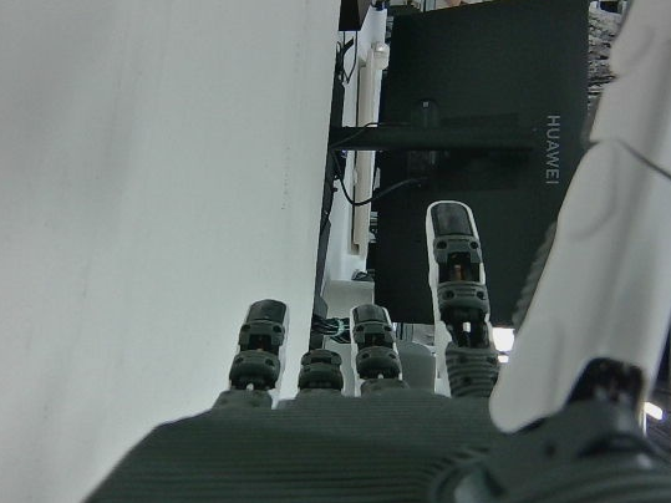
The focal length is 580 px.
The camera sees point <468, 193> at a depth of 87cm.
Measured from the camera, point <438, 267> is 21cm away.
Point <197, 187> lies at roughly 41cm from the camera.
